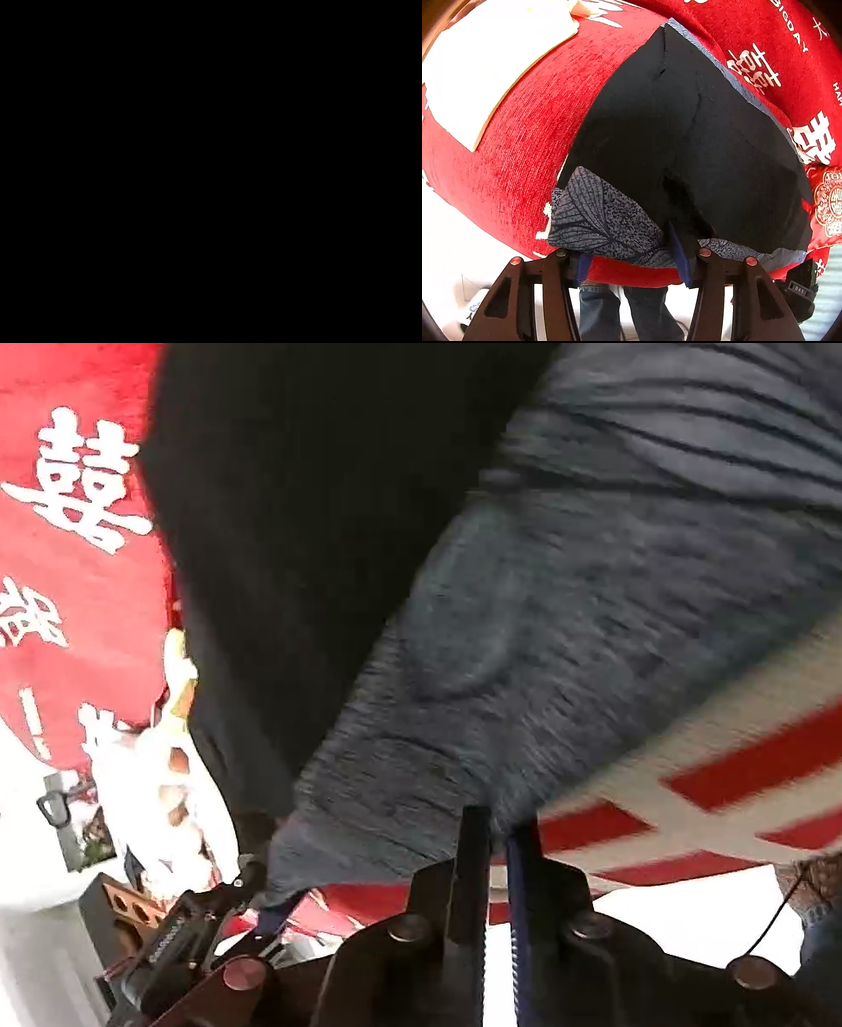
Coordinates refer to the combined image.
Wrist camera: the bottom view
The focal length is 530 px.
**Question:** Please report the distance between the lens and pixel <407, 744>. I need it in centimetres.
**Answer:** ~11.6 centimetres

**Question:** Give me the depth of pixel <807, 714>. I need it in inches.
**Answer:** ~2.6 inches

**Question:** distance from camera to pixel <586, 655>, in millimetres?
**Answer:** ~82 millimetres

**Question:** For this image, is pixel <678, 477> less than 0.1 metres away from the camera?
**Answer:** yep

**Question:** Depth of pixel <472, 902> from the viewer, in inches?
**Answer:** ~3.5 inches

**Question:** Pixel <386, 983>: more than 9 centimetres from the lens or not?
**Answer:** nope

